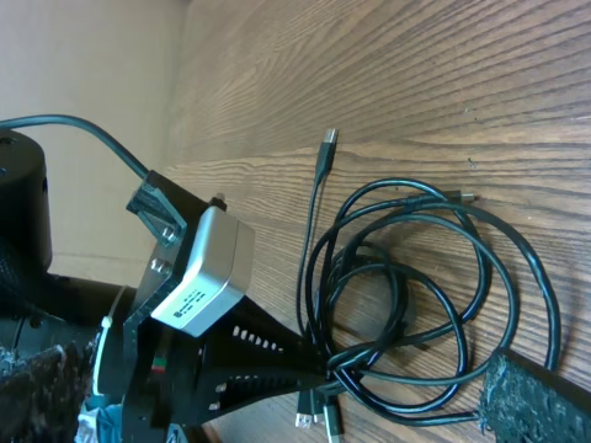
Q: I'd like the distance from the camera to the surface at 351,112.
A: 33.4 cm.
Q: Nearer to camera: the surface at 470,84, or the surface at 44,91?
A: The surface at 470,84.
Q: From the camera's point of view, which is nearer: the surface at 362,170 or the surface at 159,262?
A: The surface at 159,262.
